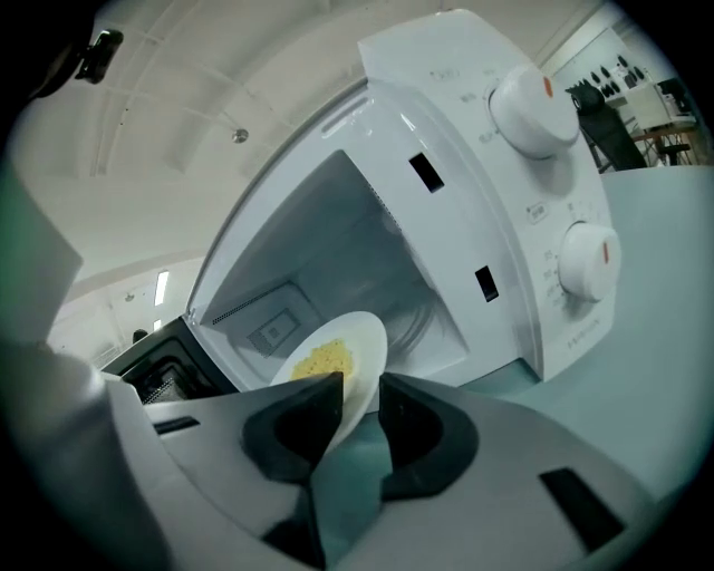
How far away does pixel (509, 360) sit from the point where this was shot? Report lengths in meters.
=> Approximately 0.108 m.
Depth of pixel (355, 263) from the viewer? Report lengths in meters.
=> It's about 0.389 m away.
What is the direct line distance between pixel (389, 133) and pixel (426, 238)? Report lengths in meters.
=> I'd say 0.067 m.
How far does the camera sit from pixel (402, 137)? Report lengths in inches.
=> Roughly 3.0 in from the viewpoint.
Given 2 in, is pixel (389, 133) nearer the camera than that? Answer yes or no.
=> no
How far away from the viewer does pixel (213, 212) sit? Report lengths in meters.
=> The depth is 1.979 m.
